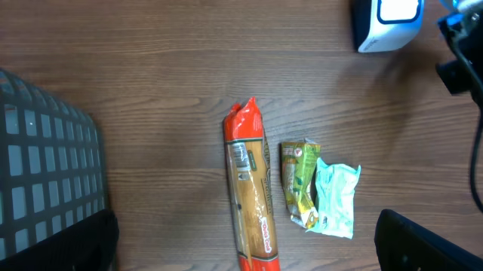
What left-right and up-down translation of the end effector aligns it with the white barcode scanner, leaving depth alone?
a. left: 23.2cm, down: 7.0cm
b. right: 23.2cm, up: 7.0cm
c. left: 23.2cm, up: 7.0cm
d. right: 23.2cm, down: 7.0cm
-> b. right: 23.2cm, up: 7.0cm
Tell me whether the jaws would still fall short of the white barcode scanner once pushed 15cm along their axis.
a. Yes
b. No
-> a. Yes
